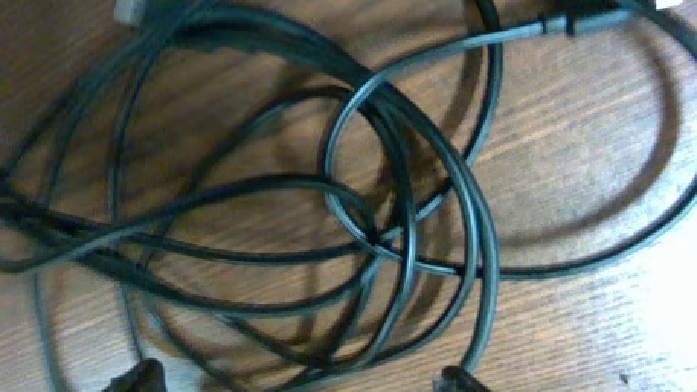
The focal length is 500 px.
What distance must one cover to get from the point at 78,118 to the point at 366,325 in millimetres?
110

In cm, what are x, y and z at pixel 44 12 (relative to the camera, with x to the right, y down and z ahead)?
(-9.0, -5.4, 13.9)

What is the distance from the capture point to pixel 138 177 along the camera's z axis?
150 mm

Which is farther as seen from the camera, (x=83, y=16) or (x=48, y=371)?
(x=48, y=371)

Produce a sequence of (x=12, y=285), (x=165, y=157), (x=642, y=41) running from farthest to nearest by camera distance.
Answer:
(x=12, y=285) → (x=165, y=157) → (x=642, y=41)

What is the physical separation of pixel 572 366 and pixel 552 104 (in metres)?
0.076

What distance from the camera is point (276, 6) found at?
0.427ft

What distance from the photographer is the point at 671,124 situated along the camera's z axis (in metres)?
0.125

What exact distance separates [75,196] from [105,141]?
23 mm

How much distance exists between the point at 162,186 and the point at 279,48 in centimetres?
5.7

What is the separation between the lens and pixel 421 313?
0.488 ft

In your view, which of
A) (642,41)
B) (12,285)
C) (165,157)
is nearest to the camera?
(642,41)

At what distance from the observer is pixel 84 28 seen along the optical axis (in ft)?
0.456

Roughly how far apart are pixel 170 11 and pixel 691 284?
157 millimetres

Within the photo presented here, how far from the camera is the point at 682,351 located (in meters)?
0.141

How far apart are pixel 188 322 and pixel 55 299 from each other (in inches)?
2.05

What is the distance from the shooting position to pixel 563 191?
0.437 ft

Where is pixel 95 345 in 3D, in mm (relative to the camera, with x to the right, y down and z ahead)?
(-92, 55, 171)

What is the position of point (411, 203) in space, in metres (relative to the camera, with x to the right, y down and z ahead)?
(0.016, 0.002, 0.135)

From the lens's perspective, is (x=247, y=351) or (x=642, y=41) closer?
(x=642, y=41)

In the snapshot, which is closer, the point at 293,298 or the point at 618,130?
the point at 618,130

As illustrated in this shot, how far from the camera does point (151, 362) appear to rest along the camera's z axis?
0.279 feet

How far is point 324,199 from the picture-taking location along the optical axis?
0.143m
